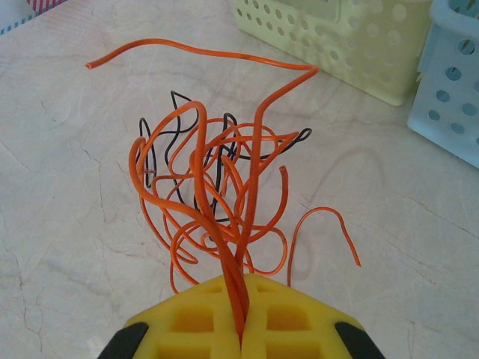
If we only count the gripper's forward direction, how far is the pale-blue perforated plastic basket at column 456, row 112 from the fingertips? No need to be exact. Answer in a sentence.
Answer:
Along the gripper's pointing direction, the pale-blue perforated plastic basket at column 456, row 112 lies ahead of the fingertips by 9 centimetres.
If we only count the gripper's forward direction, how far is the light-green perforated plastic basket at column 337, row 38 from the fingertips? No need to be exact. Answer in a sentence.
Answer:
Along the gripper's pointing direction, the light-green perforated plastic basket at column 337, row 38 lies ahead of the fingertips by 16 centimetres.
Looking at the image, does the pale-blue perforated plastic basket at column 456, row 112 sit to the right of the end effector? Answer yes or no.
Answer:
yes
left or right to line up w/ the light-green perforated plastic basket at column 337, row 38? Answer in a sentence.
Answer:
To grasp the light-green perforated plastic basket at column 337, row 38, the jaws have to slide right.
